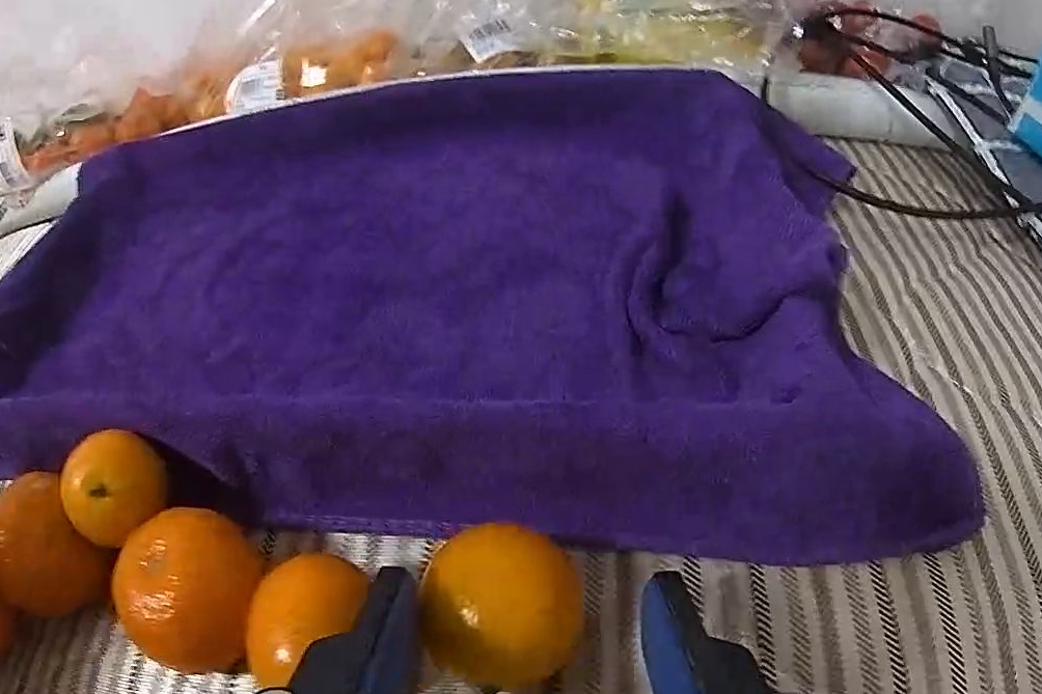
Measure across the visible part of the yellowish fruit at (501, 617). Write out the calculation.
Physical span ≈ 3.3 cm
Edges: (501, 524), (501, 688)
Span in pixels = 688 − 524 = 164 px
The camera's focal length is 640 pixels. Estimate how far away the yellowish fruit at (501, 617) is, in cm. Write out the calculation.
Distance = focal length × physical span / span in pixels = 640 × 3.3 / 164 = 12.9 cm
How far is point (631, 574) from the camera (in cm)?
14.6
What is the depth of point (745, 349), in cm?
16.6
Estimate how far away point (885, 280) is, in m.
0.201
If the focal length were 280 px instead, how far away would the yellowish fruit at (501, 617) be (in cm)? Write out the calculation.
Distance = focal length × physical span / span in pixels = 280 × 3.3 / 164 = 5.6 cm
